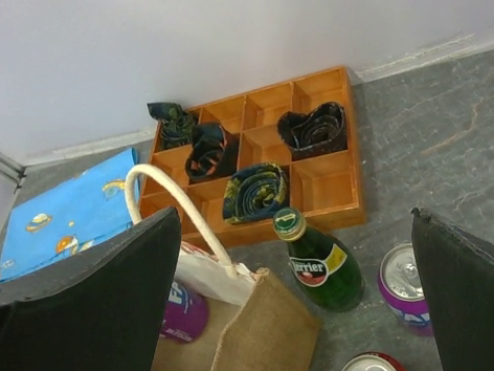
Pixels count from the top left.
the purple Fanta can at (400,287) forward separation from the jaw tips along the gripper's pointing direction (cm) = 6.9
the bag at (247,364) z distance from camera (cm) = 36.2
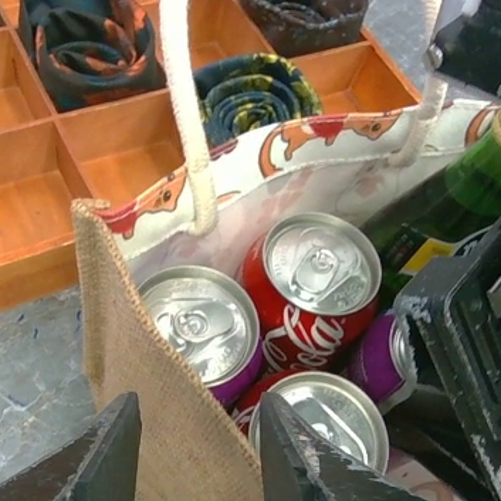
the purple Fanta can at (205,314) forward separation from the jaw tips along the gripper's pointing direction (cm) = 6.7
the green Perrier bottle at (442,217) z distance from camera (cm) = 23.9
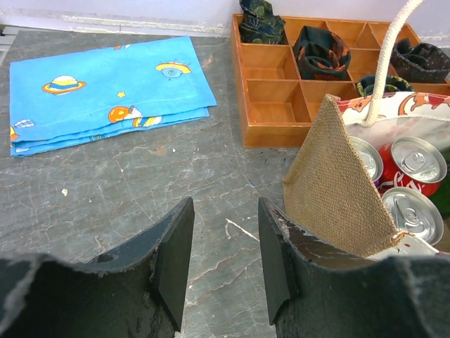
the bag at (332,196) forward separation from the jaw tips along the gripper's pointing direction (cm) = 5.5
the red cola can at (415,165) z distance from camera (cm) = 25.5
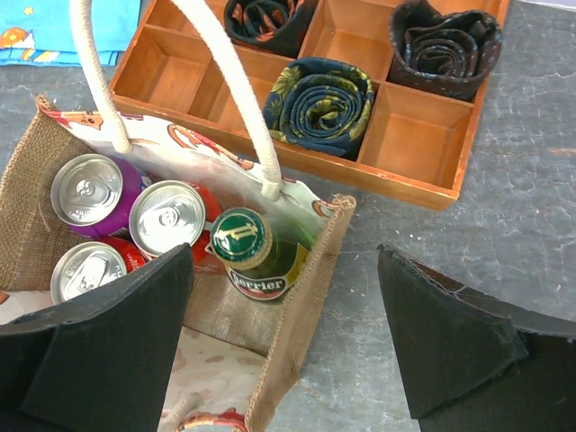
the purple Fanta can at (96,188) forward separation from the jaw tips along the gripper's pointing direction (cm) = 9.0
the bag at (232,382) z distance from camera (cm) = 23.4
